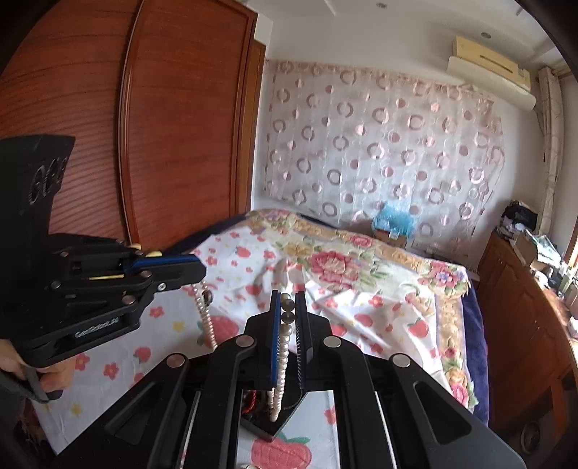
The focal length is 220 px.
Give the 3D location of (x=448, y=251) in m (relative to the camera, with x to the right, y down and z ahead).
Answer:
(1.455, 0.076, 1.640)

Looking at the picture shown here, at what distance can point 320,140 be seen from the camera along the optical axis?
187.1cm

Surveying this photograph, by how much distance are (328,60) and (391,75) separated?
587mm

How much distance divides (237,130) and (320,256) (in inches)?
34.23

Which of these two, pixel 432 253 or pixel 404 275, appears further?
pixel 432 253

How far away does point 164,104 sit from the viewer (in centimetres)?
69.7

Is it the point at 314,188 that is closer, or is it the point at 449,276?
the point at 449,276

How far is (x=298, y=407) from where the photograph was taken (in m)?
0.26

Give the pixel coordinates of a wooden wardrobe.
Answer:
(108, 126)

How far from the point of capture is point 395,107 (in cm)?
144.8

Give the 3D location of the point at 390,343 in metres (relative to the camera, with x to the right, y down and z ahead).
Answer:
(0.348, 0.342, 0.646)

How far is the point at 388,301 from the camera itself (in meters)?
0.86

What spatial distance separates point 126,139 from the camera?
61.3 centimetres

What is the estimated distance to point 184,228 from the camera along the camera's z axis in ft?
3.53

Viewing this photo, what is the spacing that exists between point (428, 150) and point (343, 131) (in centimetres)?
76.8

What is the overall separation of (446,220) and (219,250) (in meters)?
1.81

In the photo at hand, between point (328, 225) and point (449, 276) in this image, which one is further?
point (328, 225)

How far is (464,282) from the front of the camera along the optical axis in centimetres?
94.7
